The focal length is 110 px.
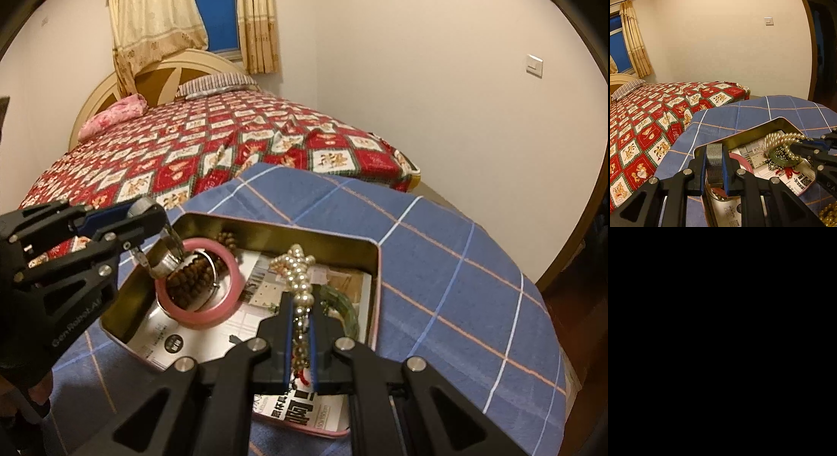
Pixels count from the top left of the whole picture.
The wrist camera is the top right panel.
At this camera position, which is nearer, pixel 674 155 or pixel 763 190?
pixel 763 190

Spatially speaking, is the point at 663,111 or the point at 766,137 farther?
the point at 663,111

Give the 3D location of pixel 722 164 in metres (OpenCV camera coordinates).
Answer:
(0.000, 0.049, 0.100)

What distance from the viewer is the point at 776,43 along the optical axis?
0.922 metres

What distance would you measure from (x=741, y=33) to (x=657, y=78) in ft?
5.774

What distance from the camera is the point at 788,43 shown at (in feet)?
2.786

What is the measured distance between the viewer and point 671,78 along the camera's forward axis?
2.182 m

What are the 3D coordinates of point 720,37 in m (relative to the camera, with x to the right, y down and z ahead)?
(-0.013, -0.966, 1.203)

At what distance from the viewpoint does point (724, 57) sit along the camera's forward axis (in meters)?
1.359

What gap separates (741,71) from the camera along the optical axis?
4.450ft

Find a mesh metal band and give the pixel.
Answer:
(714, 157)

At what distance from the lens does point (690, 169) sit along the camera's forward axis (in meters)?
0.075

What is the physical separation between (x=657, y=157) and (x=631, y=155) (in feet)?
0.323

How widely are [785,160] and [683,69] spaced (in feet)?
6.931

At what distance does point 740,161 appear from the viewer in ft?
0.526

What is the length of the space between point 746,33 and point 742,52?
0.252 meters

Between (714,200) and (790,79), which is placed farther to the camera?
(790,79)

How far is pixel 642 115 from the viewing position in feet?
1.476
